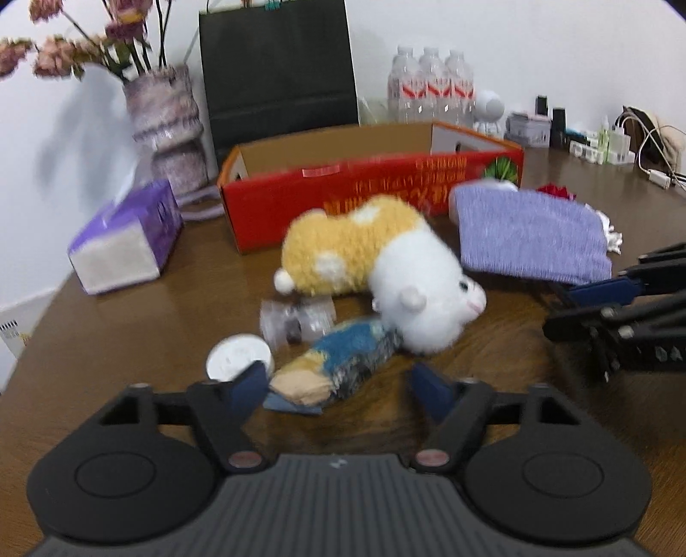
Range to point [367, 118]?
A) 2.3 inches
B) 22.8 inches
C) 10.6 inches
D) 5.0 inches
B
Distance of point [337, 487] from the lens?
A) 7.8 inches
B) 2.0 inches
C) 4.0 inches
B
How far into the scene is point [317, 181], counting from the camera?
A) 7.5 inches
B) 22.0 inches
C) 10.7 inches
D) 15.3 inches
C
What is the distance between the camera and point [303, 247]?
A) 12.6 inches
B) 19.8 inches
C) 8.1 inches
C
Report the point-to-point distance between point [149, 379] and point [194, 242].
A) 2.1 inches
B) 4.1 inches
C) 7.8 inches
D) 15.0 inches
C
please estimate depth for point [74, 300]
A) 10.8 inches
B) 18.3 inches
A
